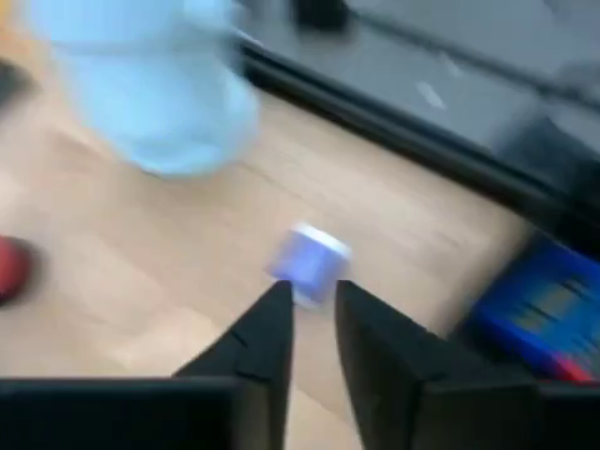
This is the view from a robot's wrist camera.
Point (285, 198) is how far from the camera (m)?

0.268 meters.

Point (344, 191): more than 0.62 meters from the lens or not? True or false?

false

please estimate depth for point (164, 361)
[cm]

22.0 centimeters or so.

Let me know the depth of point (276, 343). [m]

About 0.070 meters.

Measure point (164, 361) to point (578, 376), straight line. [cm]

About 20.3 centimeters apart.

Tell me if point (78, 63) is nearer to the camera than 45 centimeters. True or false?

true

